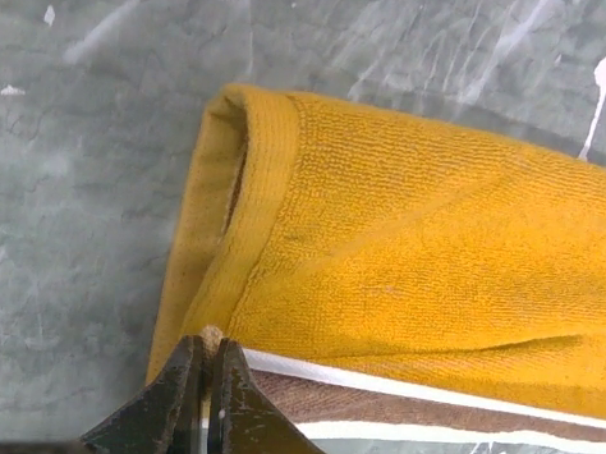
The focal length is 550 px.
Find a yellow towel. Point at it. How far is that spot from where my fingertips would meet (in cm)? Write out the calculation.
Where the fingertips would meet: pixel (213, 351), depth ≈ 14.9 cm
Yellow towel: pixel (408, 250), depth ≈ 17.9 cm
Ahead = object depth − fingertip depth = 17.9 − 14.9 = 3.0 cm
Right of the fingertips ≈ 6.2 cm
Down from the fingertips ≈ -2.9 cm
Total distance = √(ahead² + right² + down²) = √(3.0² + 6.2² + (-2.9)²) = 7.5 cm
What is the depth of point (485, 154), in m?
0.178
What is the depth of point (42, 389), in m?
0.158
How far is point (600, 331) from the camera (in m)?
0.227
